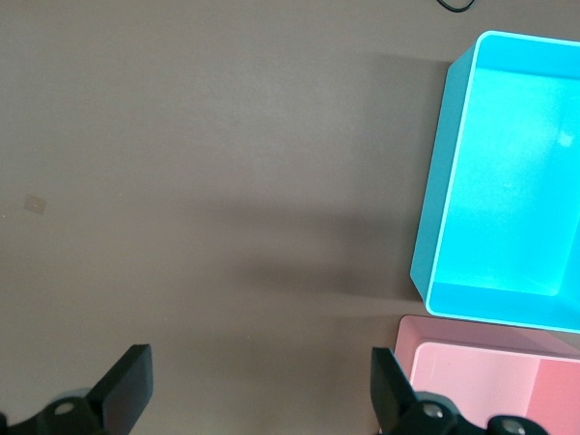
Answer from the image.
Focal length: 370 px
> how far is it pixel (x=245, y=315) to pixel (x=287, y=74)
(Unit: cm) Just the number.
34.7
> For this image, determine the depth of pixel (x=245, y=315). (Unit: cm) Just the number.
55.6
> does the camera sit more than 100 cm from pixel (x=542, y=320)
no
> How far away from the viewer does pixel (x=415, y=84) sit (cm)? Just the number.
49.3
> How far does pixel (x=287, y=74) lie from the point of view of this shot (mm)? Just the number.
494
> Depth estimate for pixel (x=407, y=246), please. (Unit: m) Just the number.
0.532
